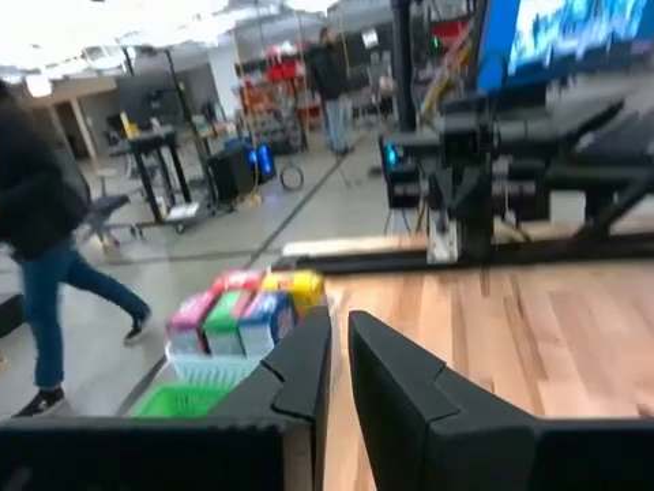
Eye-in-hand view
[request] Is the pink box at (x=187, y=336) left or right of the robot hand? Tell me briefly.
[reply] It's left for the pink box at (x=187, y=336).
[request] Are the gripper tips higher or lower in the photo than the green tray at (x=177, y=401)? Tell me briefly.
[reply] In the photo, the gripper tips appear higher than the green tray at (x=177, y=401).
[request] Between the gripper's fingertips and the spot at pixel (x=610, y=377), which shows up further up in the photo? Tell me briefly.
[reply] In the photo, the gripper's fingertips appear further up.
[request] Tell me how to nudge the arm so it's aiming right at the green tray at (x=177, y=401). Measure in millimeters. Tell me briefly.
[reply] It needs 148 millimetres left and 278 millimetres down.
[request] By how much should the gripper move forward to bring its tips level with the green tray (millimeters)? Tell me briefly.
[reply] Roughly 313 millimetres.
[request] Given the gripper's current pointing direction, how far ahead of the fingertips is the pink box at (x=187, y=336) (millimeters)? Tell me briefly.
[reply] Something like 330 millimetres.
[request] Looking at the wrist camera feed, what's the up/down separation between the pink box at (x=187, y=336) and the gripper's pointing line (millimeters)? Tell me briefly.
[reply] Offset is 203 millimetres down.
